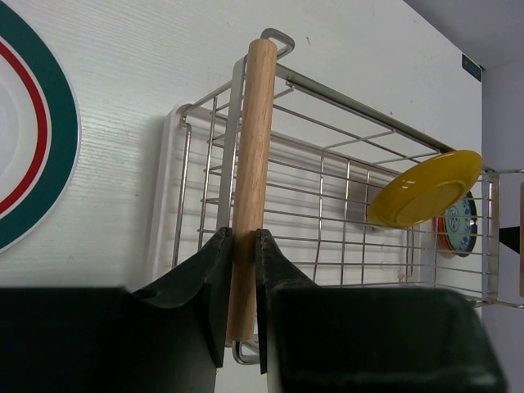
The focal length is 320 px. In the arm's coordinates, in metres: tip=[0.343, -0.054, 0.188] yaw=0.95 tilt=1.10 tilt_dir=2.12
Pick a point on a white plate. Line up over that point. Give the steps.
White plate: at (33, 147)
Spot straight below the gripper: (244, 235)
Error right in the picture ≈ -0.078 m
Error up in the picture ≈ 0.060 m
Picture right, in the arm's axes = (cos(yaw), sin(yaw)) = (cos(0.95), sin(0.95)) = (0.582, 0.813)
Picture up, in the arm's axes = (-sin(yaw), cos(yaw)) = (-0.813, 0.582)
Move = error right * picture right + error up * picture up = -0.078 * (0.582, 0.813) + 0.060 * (-0.813, 0.582) = (-0.094, -0.028) m
Goal = tip + move = (0.343, -0.054) + (-0.094, -0.028) = (0.249, -0.082) m
Distance to move = sqrt((-0.094)^2 + (-0.028)^2) = 0.098 m
Already lined up (within 0.02 m)? 0.098 >= 0.02, so no
